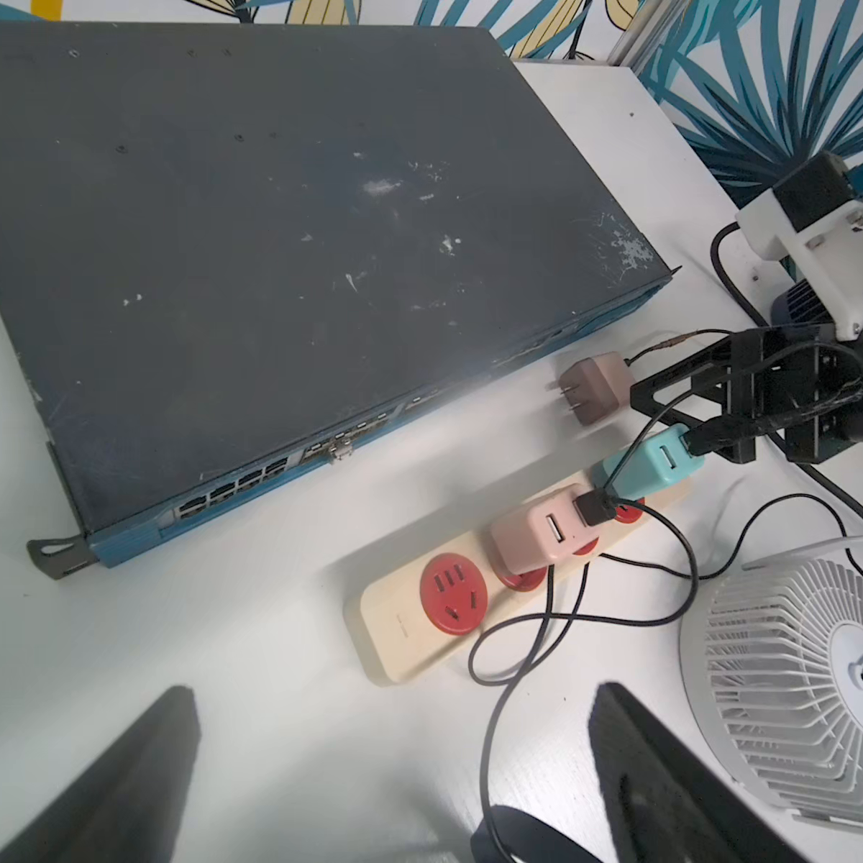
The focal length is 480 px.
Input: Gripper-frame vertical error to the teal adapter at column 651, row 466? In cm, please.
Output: 4.7 centimeters down
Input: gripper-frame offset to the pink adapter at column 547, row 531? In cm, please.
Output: 7.8 centimeters to the right, 6.5 centimeters down, 13.3 centimeters forward
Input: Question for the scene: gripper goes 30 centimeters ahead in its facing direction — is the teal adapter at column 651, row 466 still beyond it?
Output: nope
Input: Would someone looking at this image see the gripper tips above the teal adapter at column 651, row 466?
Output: nope
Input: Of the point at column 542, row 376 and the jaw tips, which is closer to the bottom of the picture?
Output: the jaw tips
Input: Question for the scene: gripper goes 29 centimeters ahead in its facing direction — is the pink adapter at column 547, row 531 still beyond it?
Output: nope
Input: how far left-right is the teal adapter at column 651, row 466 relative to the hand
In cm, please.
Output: 14.1 centimeters to the right
